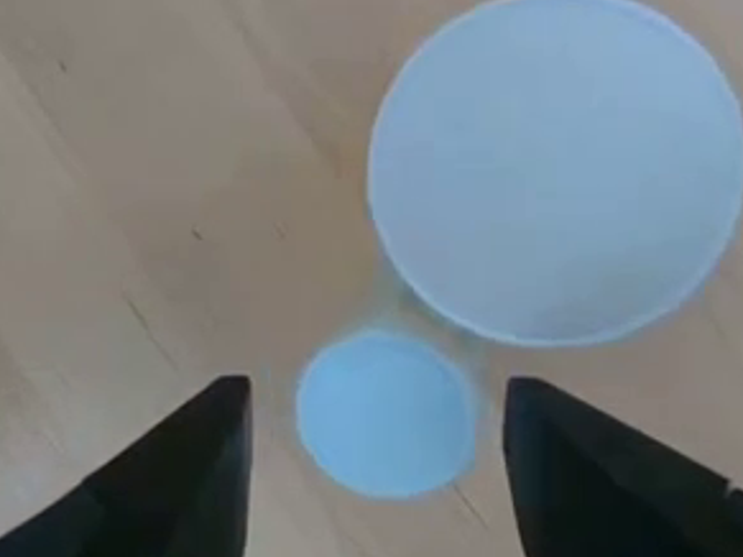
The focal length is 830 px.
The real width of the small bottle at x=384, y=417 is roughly 26 millimeters.
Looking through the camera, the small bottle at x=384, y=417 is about 119 millimeters away.
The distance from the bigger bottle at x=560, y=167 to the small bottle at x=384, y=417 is 43 millimeters.
